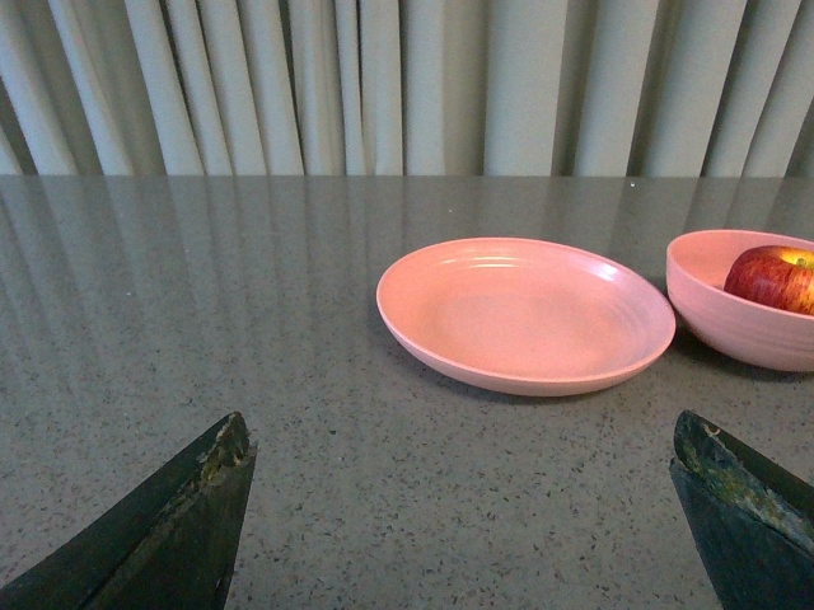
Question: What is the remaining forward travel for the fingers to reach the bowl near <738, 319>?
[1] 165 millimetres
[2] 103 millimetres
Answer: [1] 165 millimetres

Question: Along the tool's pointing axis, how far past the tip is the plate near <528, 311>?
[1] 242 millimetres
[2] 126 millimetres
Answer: [1] 242 millimetres

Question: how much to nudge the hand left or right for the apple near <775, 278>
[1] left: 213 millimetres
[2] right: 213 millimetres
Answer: [2] right: 213 millimetres

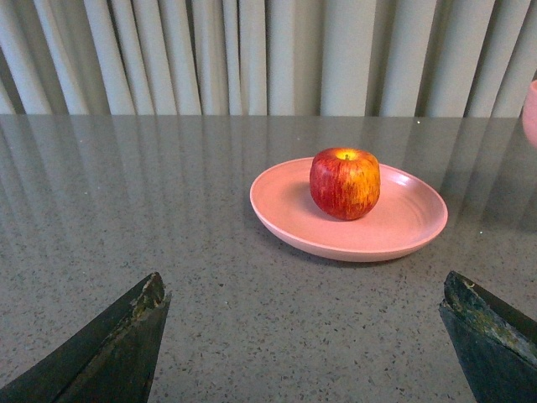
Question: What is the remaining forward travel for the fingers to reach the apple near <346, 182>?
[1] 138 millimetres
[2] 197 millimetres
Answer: [2] 197 millimetres

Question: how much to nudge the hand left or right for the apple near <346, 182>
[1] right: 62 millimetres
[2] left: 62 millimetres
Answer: [1] right: 62 millimetres

